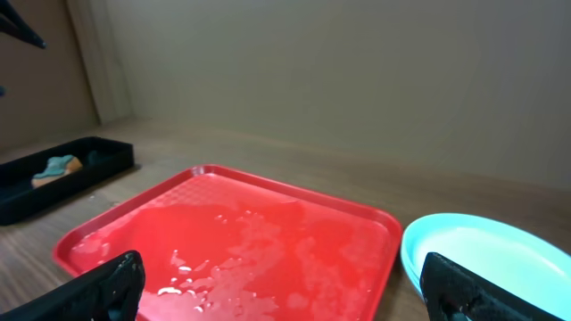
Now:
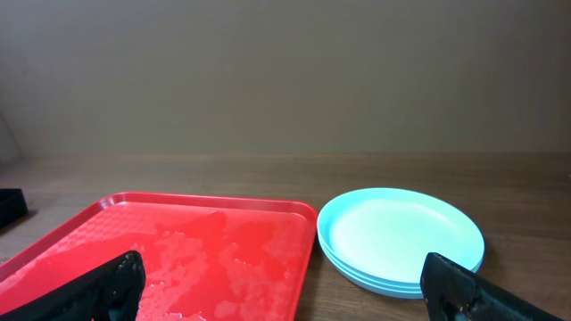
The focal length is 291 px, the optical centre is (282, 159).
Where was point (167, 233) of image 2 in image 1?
[248, 212]
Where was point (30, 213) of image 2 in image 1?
[136, 167]
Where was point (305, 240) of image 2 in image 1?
[385, 253]
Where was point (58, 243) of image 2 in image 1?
[156, 199]
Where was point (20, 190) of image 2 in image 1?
[131, 145]
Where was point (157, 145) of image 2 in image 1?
[245, 125]
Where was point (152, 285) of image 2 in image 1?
[230, 259]
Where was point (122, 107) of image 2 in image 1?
[221, 85]
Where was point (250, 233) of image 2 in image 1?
[327, 231]
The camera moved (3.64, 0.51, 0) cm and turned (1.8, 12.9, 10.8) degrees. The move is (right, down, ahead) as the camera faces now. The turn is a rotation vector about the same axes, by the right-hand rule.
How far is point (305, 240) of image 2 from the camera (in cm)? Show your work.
Match in image 1: (385, 253)
Lens distortion: small
With the camera's turn undone = (385, 253) rotated by (-1.8, -12.9, -10.8) degrees = (332, 243)
Disparity in x = 332 - 305 = 27 px
Pixels from centre = 332 - 282 = 50 px
Depth = (focal length * move right - pixels from centre * move ahead) / disparity = (291 * 3.64 - 50 * 0) / 27 = (1059.24 - 0) / 27 = 1059.24 / 27 = 39.2 cm
